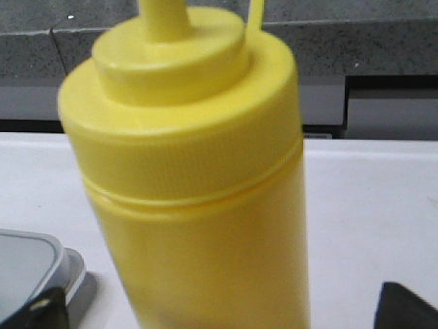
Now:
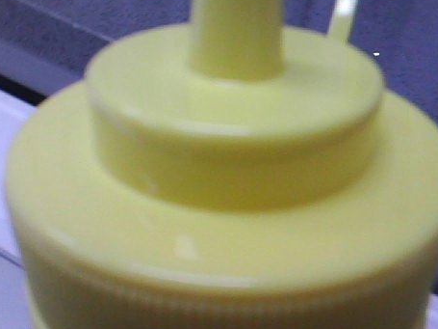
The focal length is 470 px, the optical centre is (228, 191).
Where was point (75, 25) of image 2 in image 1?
out of view
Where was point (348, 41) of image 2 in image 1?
out of view
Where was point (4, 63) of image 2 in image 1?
out of view
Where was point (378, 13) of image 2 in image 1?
out of view
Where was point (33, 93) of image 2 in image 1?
out of view
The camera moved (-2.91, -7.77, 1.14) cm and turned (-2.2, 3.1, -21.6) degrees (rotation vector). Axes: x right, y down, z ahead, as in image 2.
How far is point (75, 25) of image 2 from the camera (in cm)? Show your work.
In image 1: out of view, so can't triangulate
Depth ≈ 35.2 cm
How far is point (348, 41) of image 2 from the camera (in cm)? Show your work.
In image 1: out of view, so can't triangulate
Depth ≈ 42.4 cm
